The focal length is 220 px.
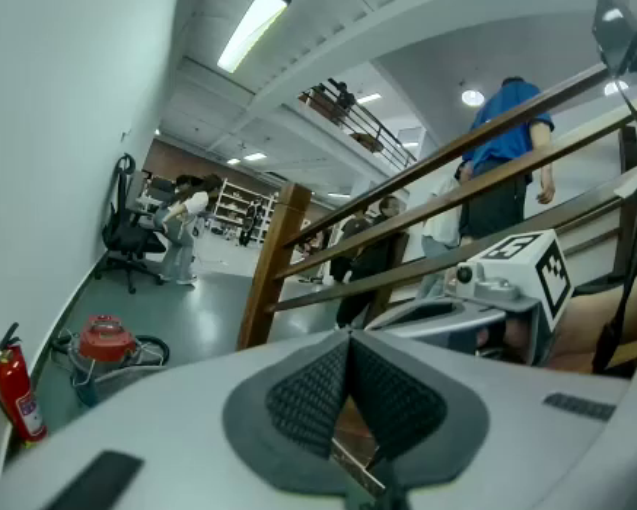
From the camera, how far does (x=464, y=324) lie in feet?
0.410

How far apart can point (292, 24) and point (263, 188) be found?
4787mm

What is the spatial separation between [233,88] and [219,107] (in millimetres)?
1099

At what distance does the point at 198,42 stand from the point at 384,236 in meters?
2.915

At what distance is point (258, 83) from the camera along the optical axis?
7.698 feet

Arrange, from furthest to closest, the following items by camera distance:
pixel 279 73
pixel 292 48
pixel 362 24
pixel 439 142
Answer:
pixel 439 142 → pixel 279 73 → pixel 292 48 → pixel 362 24

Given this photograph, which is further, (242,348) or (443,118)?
(443,118)

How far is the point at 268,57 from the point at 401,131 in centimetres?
477.8

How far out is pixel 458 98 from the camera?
3.523 meters

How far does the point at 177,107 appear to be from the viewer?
352.3 cm

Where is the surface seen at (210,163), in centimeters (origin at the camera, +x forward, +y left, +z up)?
(560.3, 308.3, 247.2)

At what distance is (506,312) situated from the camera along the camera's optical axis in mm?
122

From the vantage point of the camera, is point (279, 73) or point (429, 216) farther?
point (279, 73)

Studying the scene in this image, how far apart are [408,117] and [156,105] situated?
544.4 centimetres

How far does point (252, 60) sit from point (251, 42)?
0.845 meters

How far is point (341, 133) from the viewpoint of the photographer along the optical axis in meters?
3.414

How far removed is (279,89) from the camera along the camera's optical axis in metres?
2.066

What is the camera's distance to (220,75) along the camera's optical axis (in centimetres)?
228.0

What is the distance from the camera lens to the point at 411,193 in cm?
232.8

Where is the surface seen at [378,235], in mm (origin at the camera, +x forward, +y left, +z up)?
(860, -240, 77)

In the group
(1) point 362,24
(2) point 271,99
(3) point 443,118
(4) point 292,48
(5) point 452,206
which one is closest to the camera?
(5) point 452,206

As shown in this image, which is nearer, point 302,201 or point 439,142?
point 302,201

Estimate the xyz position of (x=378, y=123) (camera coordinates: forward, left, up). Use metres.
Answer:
(4.091, -1.251, 2.839)
